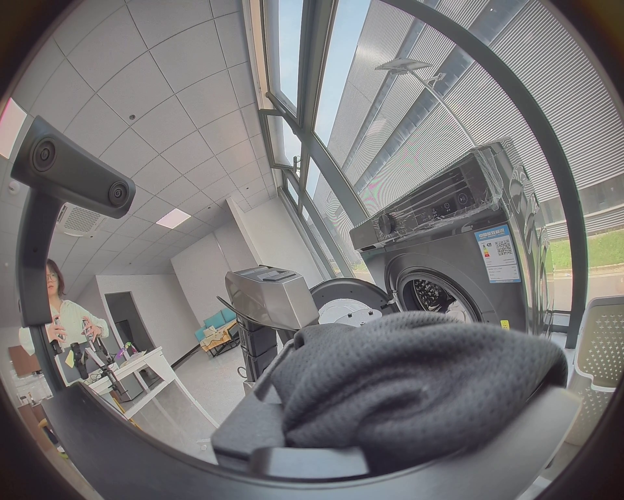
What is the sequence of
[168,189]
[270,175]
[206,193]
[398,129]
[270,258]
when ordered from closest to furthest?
[398,129] → [168,189] → [206,193] → [270,175] → [270,258]

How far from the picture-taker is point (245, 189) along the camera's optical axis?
3.691 meters

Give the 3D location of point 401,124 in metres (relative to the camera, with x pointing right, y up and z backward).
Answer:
(0.506, 0.701, -0.742)

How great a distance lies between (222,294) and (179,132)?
4.162 m

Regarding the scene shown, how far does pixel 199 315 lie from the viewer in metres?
4.416

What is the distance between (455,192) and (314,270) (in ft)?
14.448

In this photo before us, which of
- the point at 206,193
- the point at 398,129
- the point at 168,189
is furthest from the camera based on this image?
the point at 206,193

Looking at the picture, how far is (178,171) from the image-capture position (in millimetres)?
2043

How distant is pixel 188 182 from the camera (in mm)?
2398

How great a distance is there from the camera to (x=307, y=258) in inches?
181.06

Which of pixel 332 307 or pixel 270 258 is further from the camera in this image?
pixel 270 258

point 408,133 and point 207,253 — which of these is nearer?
point 408,133

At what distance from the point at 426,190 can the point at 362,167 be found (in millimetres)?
1178

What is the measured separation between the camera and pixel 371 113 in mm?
875

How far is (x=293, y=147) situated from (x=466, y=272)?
277.4 cm

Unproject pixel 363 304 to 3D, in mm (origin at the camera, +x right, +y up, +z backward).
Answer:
(216, -223, -657)

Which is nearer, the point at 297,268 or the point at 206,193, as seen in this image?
the point at 206,193

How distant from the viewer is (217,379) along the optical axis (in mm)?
1944

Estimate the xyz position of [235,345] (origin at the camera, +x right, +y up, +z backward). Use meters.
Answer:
(-1.751, -2.236, -3.445)

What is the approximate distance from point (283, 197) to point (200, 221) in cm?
227.0

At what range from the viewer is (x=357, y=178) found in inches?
57.03

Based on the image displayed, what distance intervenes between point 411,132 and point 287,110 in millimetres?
1527

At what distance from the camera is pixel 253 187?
377.7cm
